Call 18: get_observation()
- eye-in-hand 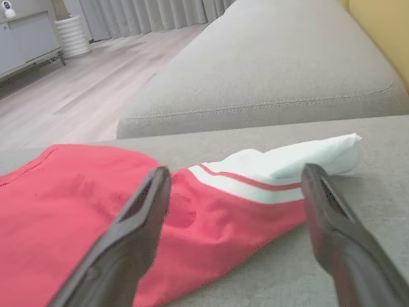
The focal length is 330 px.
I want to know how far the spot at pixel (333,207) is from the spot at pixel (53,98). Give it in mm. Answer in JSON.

{"estimate_mm": 2398}

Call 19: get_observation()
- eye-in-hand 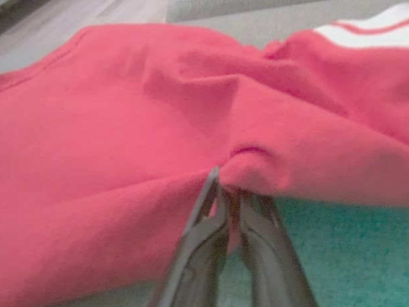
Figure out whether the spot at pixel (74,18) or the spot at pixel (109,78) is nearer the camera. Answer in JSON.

{"estimate": "spot at pixel (109,78)"}

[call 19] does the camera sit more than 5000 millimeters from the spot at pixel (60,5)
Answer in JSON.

{"estimate": false}

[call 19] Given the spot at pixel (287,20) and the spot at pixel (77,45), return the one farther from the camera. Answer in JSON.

{"estimate": "spot at pixel (77,45)"}

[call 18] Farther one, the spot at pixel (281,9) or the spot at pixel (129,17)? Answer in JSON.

{"estimate": "spot at pixel (129,17)"}

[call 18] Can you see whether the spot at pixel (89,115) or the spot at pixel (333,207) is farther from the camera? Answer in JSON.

{"estimate": "spot at pixel (89,115)"}

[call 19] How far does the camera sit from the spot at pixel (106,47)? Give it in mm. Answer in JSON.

{"estimate_mm": 268}

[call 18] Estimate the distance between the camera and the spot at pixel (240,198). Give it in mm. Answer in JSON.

{"estimate_mm": 214}

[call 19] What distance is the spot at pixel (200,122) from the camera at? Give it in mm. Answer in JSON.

{"estimate_mm": 162}

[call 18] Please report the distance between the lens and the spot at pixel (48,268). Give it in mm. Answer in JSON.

{"estimate_mm": 241}

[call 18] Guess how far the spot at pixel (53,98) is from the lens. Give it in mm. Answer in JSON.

{"estimate_mm": 2224}

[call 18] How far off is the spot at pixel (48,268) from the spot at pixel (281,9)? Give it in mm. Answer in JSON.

{"estimate_mm": 1136}

